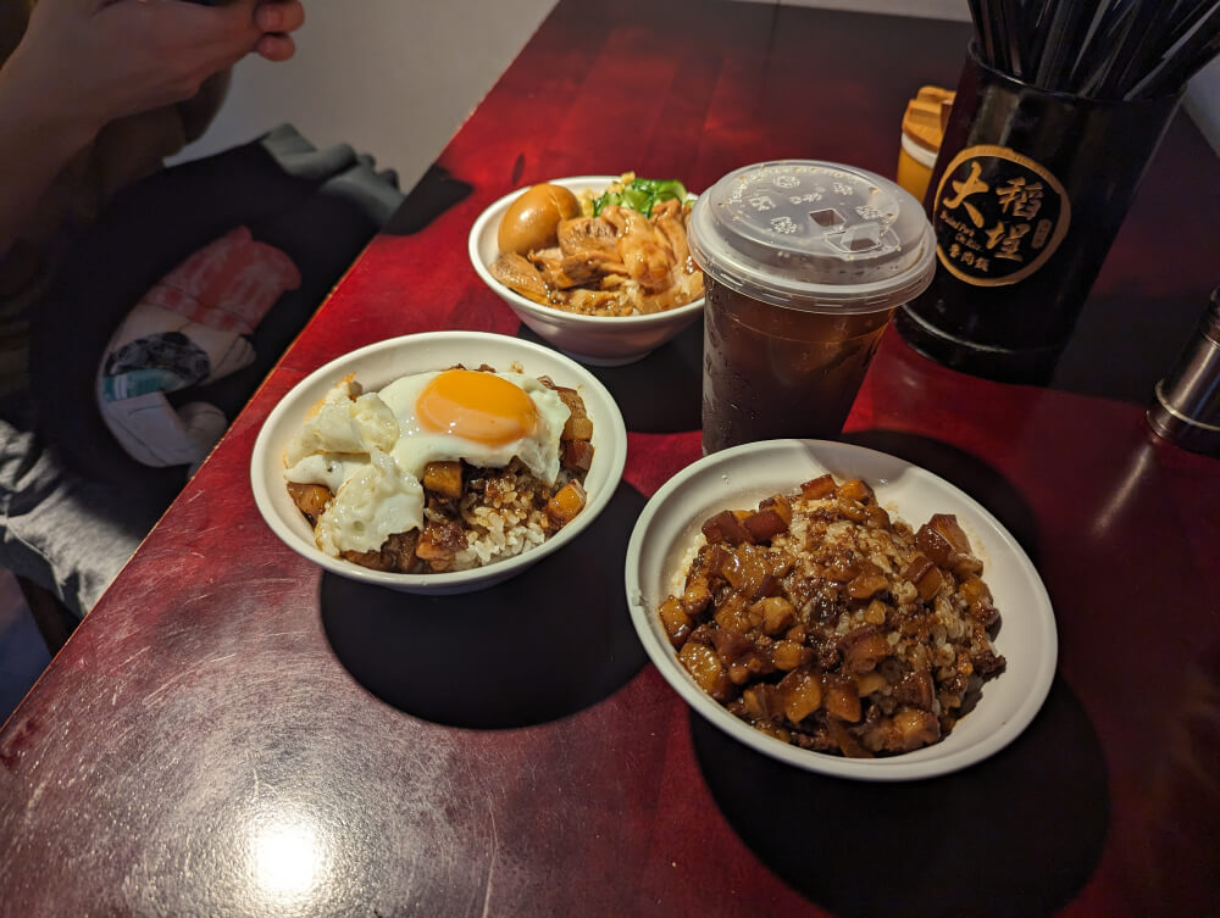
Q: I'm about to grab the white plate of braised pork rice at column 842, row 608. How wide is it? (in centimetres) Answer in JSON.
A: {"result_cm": 15.2}
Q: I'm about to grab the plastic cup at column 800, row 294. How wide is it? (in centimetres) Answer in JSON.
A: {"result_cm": 7.9}
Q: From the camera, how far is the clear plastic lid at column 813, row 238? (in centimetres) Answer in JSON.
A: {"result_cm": 29.8}
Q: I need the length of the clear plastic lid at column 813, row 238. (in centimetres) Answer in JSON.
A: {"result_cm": 8.9}
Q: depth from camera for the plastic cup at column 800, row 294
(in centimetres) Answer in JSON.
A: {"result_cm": 29.4}
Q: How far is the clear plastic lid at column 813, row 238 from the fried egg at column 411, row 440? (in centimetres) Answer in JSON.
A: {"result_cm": 16.7}
